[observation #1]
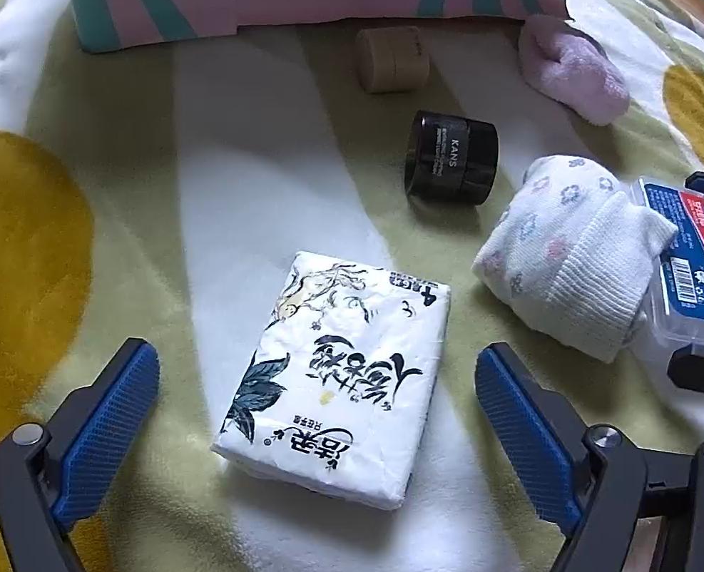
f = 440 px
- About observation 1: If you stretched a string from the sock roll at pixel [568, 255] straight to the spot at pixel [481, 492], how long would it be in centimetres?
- roughly 7.3 centimeters
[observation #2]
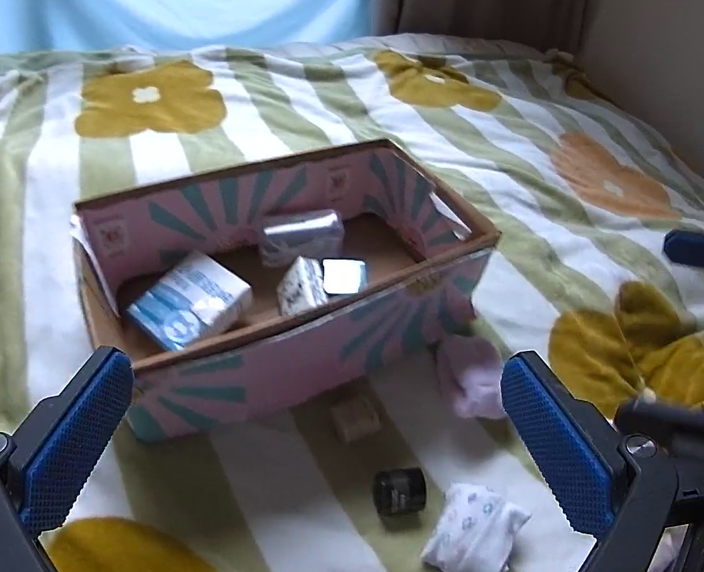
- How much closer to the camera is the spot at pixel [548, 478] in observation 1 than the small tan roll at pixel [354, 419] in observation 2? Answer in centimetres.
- 24.6 centimeters
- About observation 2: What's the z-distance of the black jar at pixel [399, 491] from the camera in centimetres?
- roughly 28.4 centimeters
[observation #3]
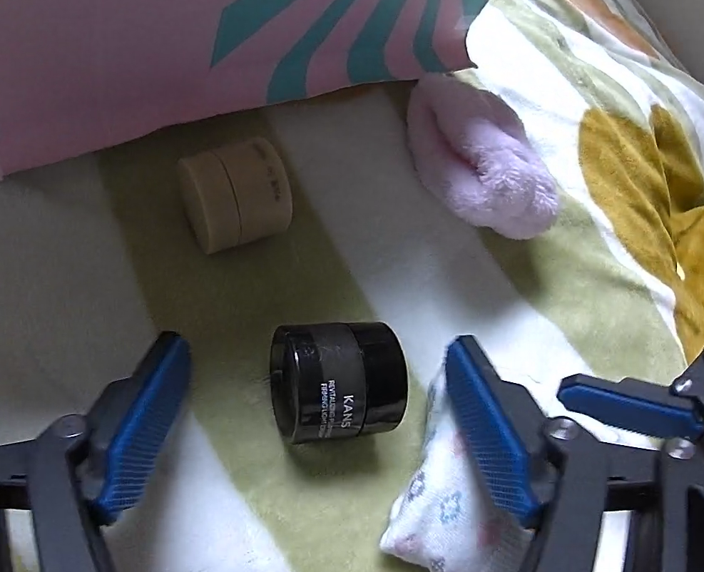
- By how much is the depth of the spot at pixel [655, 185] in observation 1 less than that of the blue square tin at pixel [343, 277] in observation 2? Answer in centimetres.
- 23.3 centimeters
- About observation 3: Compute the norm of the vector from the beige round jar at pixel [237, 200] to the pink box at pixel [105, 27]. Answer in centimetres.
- roughly 6.5 centimeters
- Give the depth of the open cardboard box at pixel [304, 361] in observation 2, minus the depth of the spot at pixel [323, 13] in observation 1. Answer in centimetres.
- 10.1 centimeters
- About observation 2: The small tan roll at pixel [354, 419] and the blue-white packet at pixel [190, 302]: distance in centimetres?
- roughly 15.8 centimeters
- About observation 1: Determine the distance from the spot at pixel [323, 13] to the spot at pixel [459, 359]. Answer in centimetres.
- roughly 18.2 centimeters
